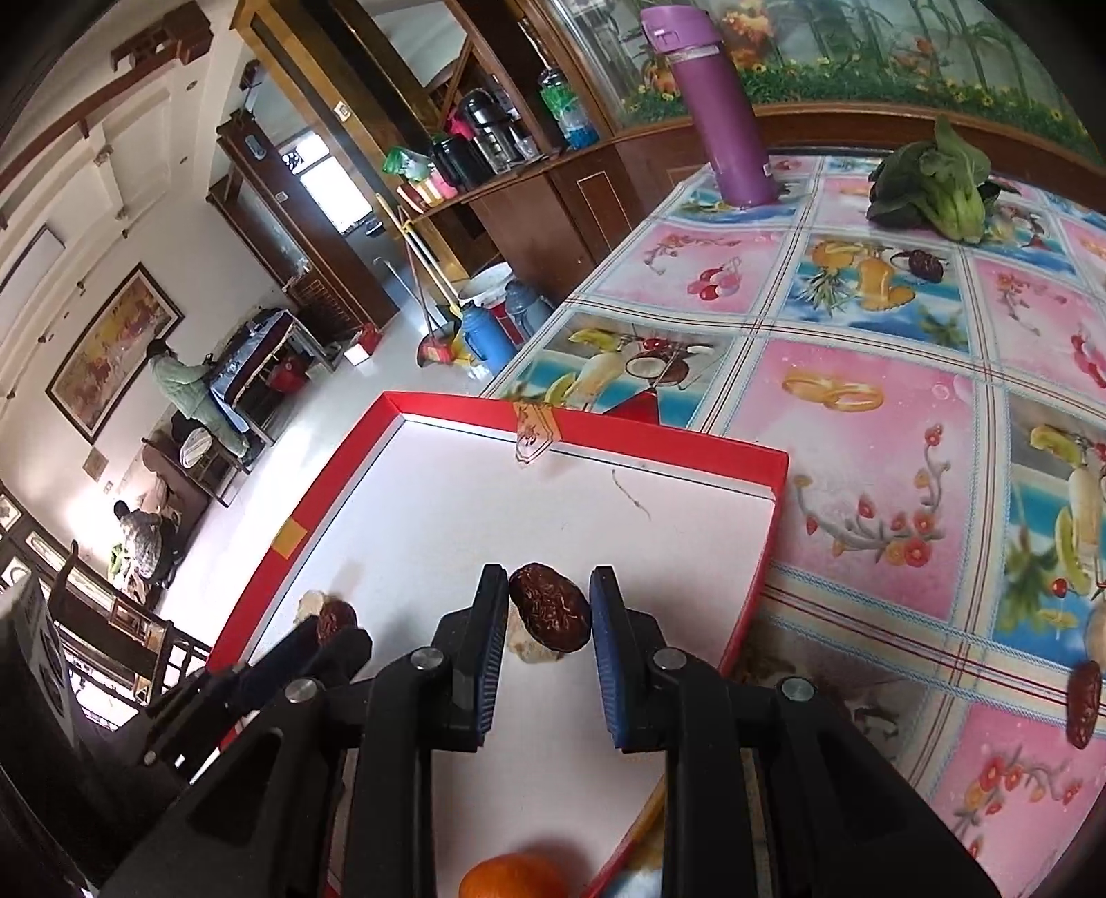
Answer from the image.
How much jaw opening does the wrinkled dark-red date at (554, 612) require? Roughly is fine. Write numbers in words. two centimetres
